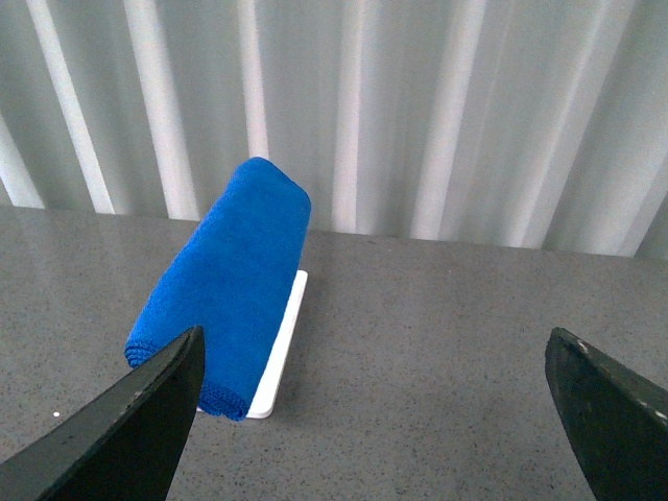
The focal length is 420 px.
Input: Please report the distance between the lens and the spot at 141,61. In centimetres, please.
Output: about 60.8 cm
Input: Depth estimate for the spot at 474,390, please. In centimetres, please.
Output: about 45.2 cm
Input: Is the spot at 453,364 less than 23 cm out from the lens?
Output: no
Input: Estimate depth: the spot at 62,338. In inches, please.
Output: about 19.3 in
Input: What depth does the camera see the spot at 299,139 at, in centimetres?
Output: about 68.1 cm
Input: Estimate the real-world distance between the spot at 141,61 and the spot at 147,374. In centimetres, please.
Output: about 66.1 cm
